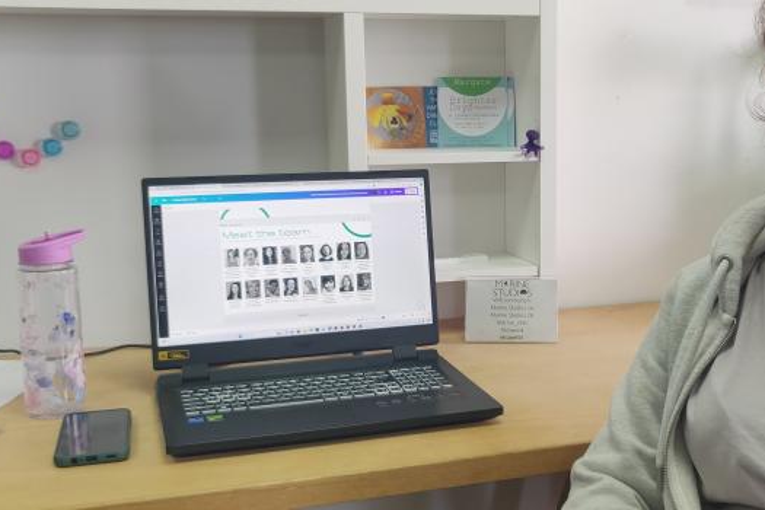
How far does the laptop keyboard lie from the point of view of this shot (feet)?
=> 5.5
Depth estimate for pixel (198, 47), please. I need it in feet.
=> 6.3
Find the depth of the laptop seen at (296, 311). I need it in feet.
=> 5.8
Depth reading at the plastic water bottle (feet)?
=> 5.5
